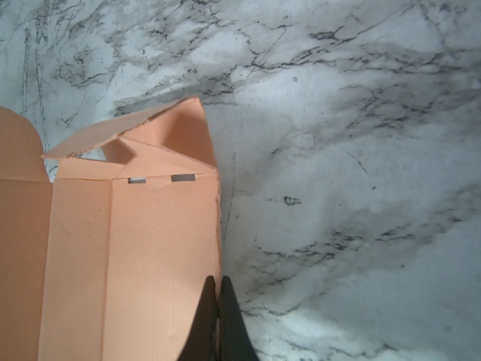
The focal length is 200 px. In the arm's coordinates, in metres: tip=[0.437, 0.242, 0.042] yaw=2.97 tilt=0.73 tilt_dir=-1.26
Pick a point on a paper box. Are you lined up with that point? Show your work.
Paper box: pixel (127, 249)
Where the gripper would land, going straight down: (240, 274)
Gap right in the picture: about -0.080 m
Gap up in the picture: about 0.009 m
Picture right, in the arm's axes = (cos(yaw), sin(yaw)) = (cos(2.97), sin(2.97)) = (-0.985, 0.171)
Picture up, in the arm's axes = (-sin(yaw), cos(yaw)) = (-0.171, -0.985)
Move = gap right * picture right + gap up * picture up = -0.080 * (-0.985, 0.171) + 0.009 * (-0.171, -0.985) = (0.077, -0.023) m
New position = tip + move = (0.437, 0.242) + (0.077, -0.023) = (0.514, 0.219) m
Distance to move = sqrt(0.077^2 + (-0.023)^2) = 0.080 m
Lined up (within 0.02 m)? 0.080 >= 0.02, so no
